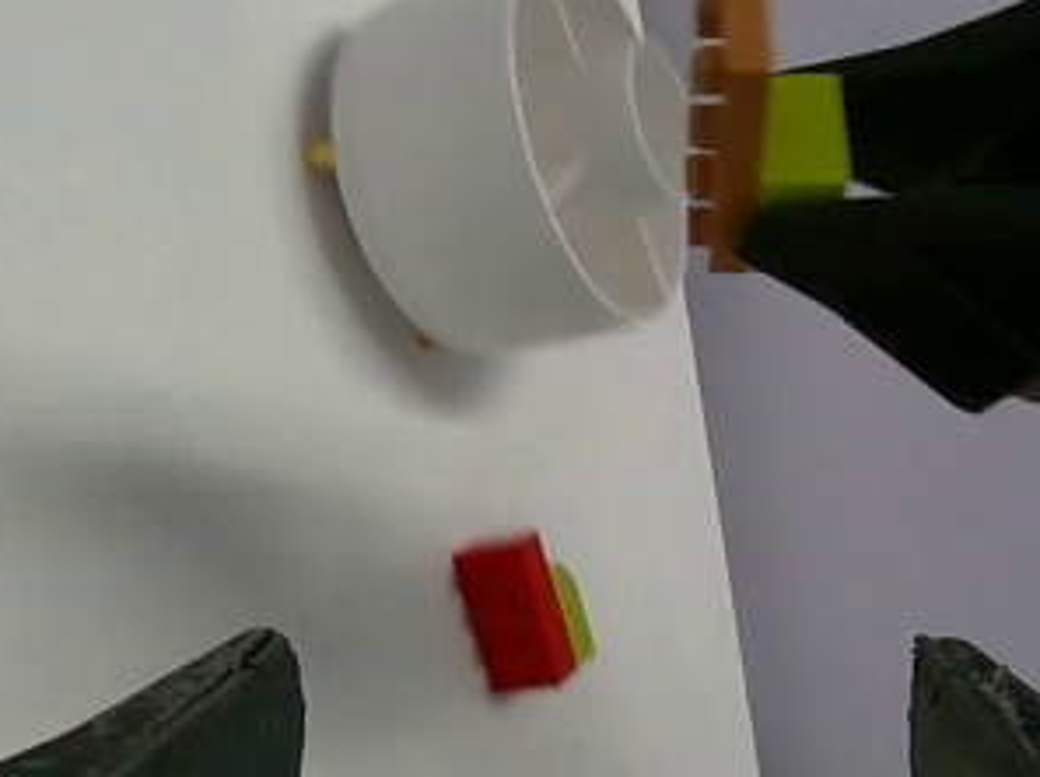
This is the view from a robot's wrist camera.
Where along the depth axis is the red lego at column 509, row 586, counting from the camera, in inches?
around 22 in
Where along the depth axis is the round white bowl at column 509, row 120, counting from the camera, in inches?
around 18 in
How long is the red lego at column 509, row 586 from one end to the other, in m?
around 0.06 m
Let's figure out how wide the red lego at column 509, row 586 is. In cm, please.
around 4 cm
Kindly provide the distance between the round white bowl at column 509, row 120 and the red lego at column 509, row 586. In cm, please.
around 19 cm
